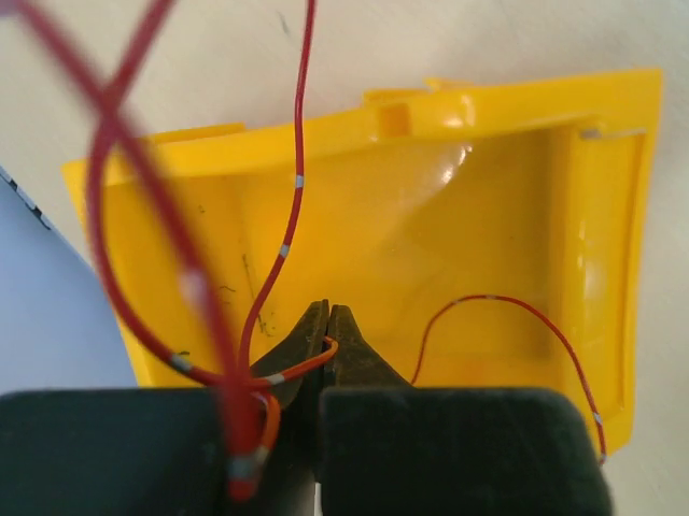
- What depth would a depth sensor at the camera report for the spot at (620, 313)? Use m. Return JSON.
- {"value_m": 0.134}
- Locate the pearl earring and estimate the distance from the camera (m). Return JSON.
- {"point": null, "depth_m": null}
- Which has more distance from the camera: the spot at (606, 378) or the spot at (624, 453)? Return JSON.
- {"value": "spot at (624, 453)"}
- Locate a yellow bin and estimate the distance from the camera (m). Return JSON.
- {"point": [484, 215], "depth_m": 0.165}
